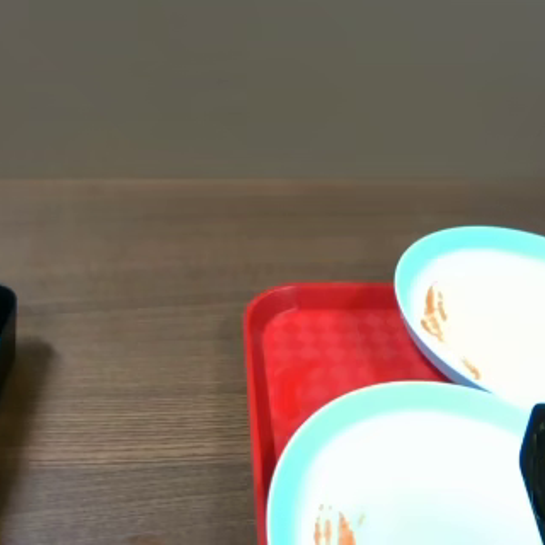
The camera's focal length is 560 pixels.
Does reaching the dirty plate at pixel column 532, row 322 mean moving the hand left or right? -> Right.
Along the direction of approach, how far does the dirty plate at pixel column 532, row 322 lie ahead of the tips? No need to be exact. -> 27cm.
